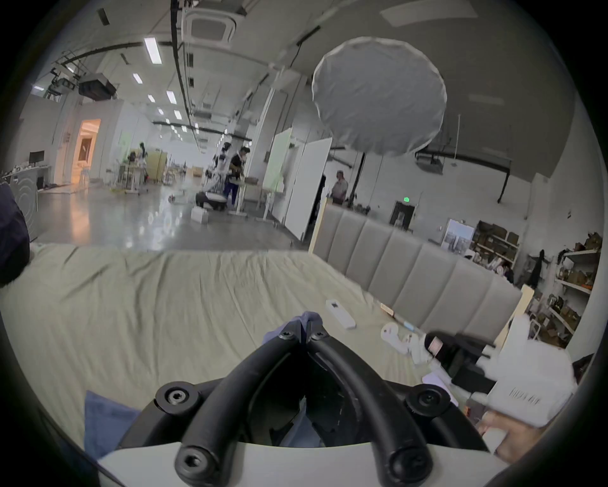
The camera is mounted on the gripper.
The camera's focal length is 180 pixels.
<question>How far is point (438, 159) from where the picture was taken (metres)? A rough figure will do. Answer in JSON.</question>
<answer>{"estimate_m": 4.76}</answer>
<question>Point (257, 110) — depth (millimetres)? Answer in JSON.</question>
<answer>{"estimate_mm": 5356}</answer>
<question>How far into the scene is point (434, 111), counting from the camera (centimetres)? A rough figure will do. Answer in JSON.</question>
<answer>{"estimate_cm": 67}</answer>
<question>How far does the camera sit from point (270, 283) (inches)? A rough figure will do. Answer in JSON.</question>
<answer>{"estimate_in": 28}</answer>
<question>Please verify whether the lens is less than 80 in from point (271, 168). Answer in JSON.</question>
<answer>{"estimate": false}</answer>
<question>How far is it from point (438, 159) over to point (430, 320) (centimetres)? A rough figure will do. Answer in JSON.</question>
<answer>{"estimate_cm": 681}</answer>
